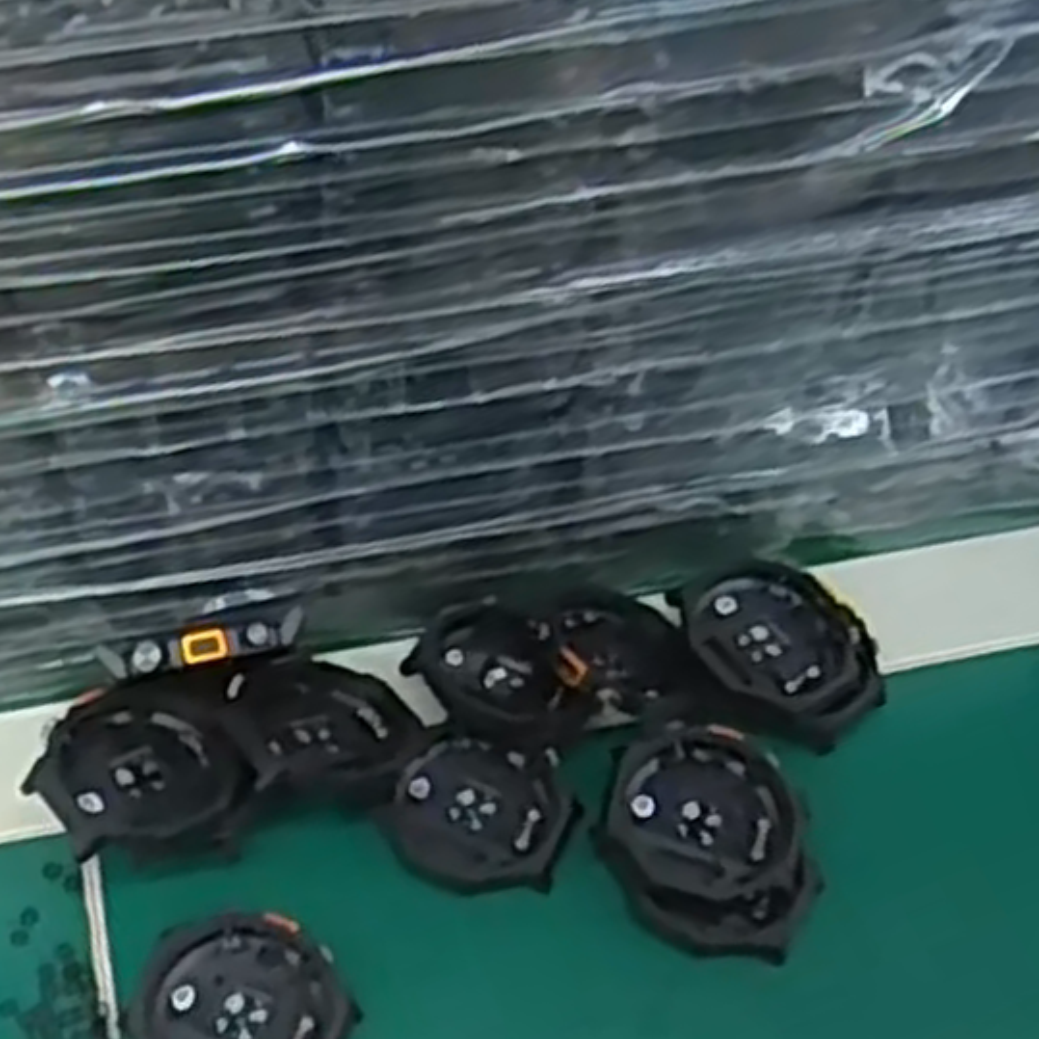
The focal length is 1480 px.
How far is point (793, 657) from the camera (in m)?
0.413
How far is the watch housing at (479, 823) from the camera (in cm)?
39.8
